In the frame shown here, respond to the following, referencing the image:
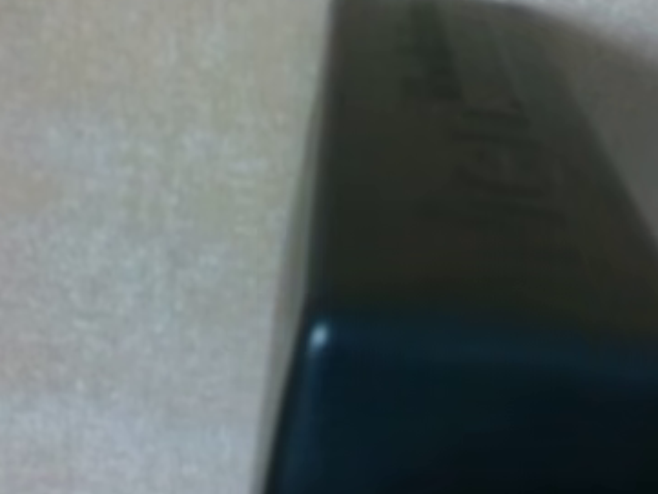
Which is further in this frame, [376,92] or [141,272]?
[141,272]

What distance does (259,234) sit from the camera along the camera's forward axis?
0.190 m

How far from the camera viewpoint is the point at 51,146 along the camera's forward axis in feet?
0.598

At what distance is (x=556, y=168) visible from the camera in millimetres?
109

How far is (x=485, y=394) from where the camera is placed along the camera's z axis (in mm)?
83

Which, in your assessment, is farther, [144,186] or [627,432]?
[144,186]

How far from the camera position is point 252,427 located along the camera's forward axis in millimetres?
207

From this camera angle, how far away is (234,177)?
0.606ft

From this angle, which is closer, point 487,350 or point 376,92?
point 487,350

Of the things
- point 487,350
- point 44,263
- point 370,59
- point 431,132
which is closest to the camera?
point 487,350

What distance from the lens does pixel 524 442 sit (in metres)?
0.085

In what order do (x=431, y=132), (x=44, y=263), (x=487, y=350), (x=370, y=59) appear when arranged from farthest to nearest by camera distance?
(x=44, y=263), (x=370, y=59), (x=431, y=132), (x=487, y=350)

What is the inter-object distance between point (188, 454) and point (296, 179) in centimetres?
6.0

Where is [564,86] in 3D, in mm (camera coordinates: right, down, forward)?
(30, -20, 139)

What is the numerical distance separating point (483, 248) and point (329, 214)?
0.014 m

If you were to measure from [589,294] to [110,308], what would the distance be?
124mm

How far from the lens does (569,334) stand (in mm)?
83

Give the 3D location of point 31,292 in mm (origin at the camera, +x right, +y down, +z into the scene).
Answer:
(-51, 8, 195)

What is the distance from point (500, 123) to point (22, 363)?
0.377 feet

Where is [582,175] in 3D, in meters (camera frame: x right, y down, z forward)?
(0.025, -0.007, 0.109)

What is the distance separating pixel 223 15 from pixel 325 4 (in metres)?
0.016

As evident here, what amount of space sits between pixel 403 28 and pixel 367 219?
0.208 ft

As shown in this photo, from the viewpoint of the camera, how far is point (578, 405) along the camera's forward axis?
83 millimetres
